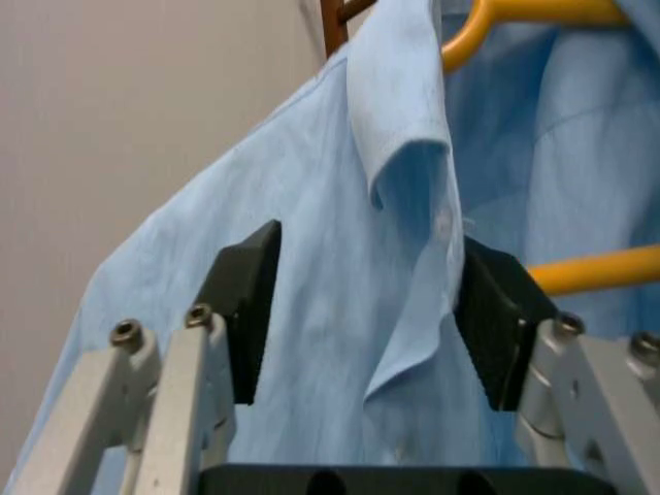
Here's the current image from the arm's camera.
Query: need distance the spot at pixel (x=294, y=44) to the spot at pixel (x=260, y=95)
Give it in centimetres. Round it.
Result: Approx. 14 cm
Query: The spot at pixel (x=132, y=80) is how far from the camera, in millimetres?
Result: Approx. 524 mm
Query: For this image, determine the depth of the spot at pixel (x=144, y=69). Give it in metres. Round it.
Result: Approx. 0.54 m
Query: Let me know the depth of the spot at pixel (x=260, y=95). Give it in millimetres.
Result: Approx. 669 mm
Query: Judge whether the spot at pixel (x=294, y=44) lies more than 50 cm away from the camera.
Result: Yes
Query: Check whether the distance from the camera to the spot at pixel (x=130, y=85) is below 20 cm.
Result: No
